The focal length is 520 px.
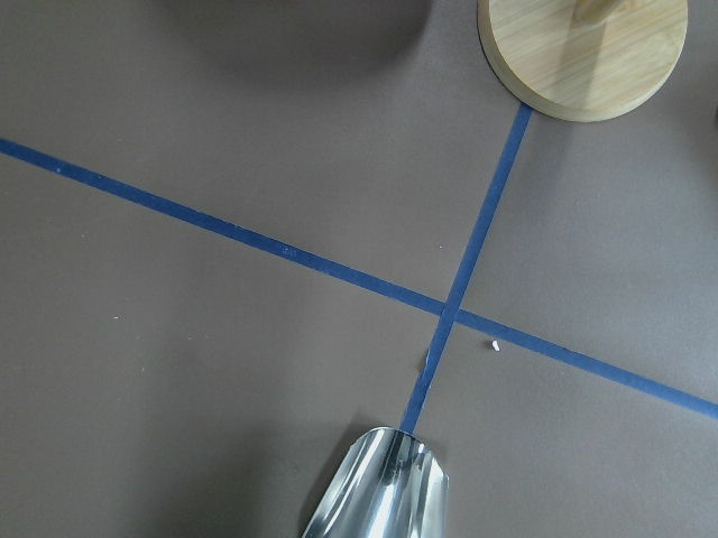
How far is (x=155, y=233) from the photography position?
0.357 m

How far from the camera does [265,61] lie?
363 mm

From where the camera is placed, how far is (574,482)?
367mm

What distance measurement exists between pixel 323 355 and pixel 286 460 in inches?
2.98

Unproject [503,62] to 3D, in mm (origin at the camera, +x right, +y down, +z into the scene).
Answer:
(99, -143, 362)

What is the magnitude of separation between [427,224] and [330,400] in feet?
0.462

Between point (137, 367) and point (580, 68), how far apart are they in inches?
14.56

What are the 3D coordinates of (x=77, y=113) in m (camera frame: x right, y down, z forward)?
(-0.194, -0.106, 0.356)

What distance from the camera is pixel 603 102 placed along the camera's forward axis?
0.364 metres

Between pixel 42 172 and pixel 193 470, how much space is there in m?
0.229

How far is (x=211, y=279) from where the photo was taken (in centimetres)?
35.8

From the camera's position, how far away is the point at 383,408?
1.186ft

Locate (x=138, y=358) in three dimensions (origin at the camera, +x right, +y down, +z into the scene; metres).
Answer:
(-0.151, 0.062, 0.354)

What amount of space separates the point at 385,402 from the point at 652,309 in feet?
0.666

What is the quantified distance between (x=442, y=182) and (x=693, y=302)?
20.2cm

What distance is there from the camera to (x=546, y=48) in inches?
14.24

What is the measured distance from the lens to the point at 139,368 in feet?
1.162

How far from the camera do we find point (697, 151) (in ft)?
1.236
